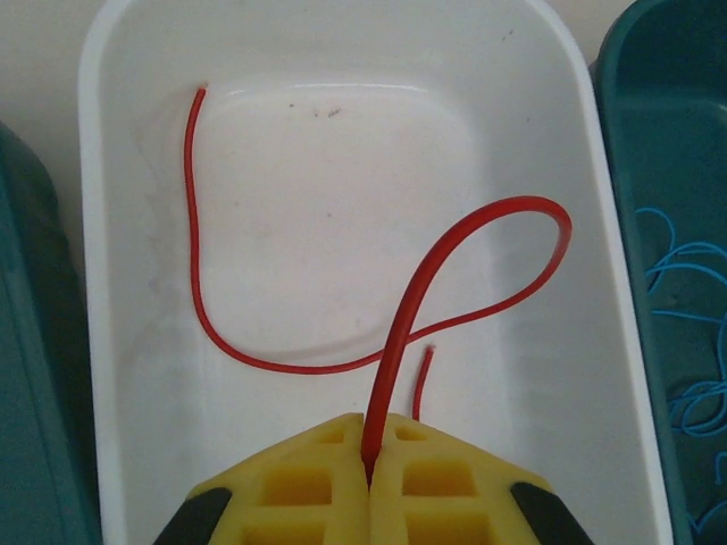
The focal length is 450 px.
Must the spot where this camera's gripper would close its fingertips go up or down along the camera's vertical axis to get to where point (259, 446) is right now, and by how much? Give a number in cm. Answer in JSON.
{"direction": "down", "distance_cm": 3.5}

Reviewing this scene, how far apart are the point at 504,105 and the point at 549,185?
1.58 inches

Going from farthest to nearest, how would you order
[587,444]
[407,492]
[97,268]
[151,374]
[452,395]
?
[452,395], [587,444], [151,374], [97,268], [407,492]

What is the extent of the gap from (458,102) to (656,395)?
139 mm

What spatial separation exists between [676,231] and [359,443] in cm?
23.0

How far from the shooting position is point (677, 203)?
23.2 cm

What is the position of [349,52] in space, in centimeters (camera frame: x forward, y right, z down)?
(17.9, -0.6, -8.8)

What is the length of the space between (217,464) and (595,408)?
143 mm

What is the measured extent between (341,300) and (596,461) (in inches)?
4.50

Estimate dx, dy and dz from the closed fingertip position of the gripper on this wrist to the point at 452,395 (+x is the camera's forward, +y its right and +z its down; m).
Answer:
(0.102, 0.037, 0.020)

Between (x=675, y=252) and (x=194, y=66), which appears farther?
(x=675, y=252)

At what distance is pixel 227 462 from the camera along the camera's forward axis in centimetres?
17.3

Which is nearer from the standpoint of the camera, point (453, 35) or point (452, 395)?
point (453, 35)

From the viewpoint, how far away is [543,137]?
0.556ft

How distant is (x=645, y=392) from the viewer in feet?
0.474

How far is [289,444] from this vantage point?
0.251ft

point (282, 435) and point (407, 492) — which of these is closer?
point (407, 492)

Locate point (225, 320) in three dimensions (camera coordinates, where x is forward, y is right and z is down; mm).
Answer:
(179, -56, 20)

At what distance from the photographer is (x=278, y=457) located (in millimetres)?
72

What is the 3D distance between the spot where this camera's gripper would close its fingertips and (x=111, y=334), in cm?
7.4

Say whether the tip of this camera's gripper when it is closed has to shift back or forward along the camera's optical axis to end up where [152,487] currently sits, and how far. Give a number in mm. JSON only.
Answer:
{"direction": "forward", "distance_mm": 40}

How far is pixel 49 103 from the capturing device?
178mm

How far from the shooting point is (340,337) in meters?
0.189

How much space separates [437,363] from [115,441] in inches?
5.01

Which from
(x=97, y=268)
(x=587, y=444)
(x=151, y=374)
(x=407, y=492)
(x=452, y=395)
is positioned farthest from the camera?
(x=452, y=395)

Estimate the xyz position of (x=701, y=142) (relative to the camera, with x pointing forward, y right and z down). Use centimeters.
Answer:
(23.9, 18.3, -7.0)

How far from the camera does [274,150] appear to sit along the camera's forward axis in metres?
0.191
